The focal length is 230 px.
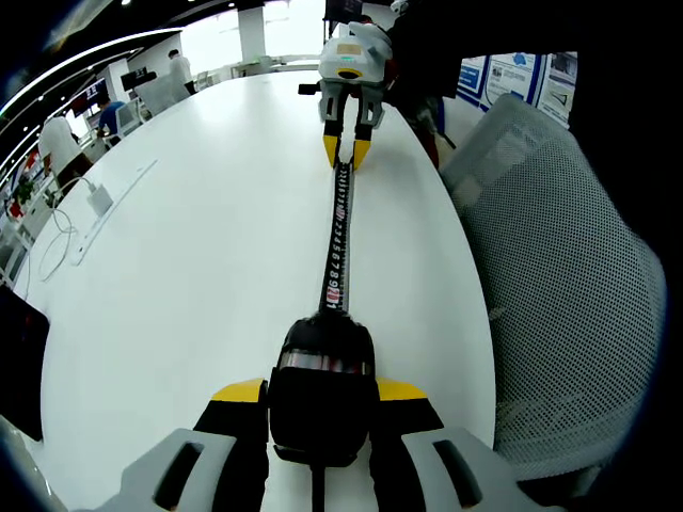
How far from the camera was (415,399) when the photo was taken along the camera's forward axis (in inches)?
3.02

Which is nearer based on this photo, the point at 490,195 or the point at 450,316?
the point at 450,316

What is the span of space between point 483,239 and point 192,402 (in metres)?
0.37

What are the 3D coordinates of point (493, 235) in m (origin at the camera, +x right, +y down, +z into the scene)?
(0.213, -0.045, 0.233)

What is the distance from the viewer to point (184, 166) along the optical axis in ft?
1.09

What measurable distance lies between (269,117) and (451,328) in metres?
0.57

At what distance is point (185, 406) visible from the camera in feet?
0.44

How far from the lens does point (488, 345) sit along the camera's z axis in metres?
0.17

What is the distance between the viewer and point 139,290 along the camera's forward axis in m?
0.19

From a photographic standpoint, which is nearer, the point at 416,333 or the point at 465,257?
the point at 416,333

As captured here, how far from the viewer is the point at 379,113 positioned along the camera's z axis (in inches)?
9.34

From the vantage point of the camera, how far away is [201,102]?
0.70m

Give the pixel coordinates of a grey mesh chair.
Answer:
(556, 287)

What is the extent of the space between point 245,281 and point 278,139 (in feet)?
1.02

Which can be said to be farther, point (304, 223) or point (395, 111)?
point (395, 111)

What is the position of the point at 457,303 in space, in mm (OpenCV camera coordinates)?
(126, 33, 194)

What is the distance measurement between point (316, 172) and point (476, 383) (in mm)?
320

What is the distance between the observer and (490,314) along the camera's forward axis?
8.31 inches
